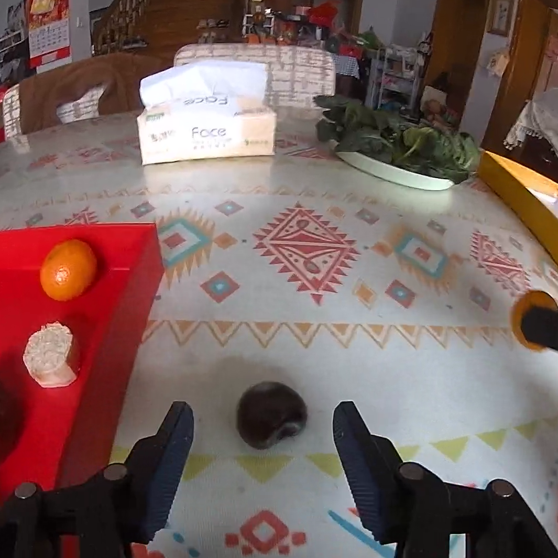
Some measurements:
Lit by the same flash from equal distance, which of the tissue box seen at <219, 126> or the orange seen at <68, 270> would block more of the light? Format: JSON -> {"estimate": "the tissue box"}
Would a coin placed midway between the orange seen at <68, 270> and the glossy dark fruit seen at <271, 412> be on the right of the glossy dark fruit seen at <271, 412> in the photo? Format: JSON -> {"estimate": "no"}
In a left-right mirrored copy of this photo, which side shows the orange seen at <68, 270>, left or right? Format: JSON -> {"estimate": "right"}
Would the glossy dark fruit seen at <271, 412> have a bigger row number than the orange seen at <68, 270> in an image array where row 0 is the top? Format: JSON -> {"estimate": "yes"}
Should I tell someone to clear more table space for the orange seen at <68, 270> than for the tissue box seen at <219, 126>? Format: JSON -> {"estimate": "no"}
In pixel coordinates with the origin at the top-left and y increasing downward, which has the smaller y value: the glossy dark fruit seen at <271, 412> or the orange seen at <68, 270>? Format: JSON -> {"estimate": "the orange"}
